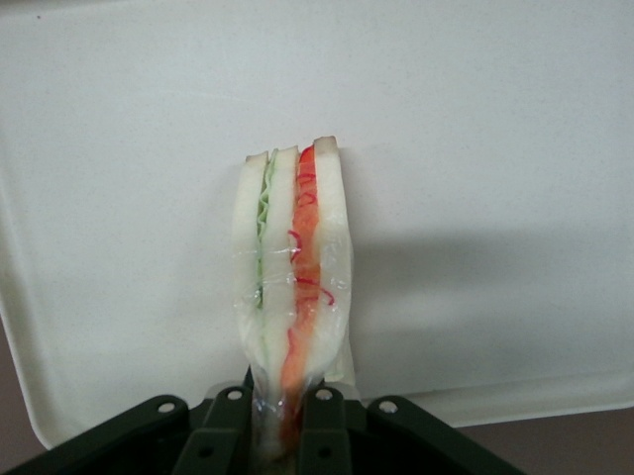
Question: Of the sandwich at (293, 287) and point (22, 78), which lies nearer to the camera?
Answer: the sandwich at (293, 287)

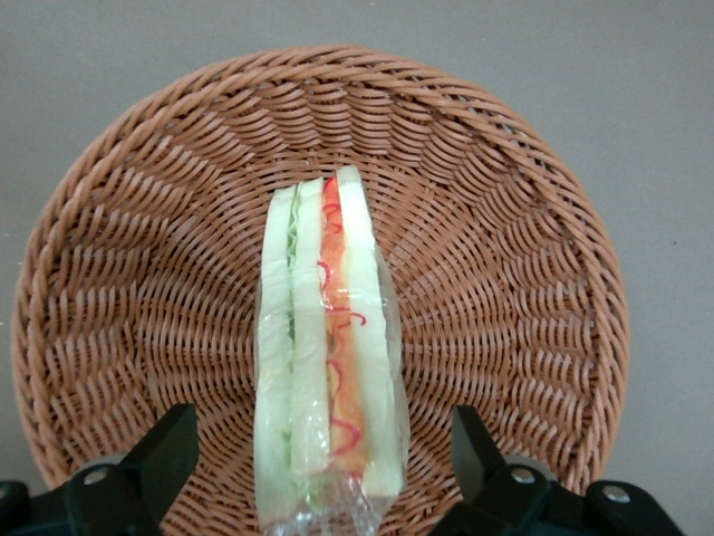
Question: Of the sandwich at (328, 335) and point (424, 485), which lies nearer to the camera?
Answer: the sandwich at (328, 335)

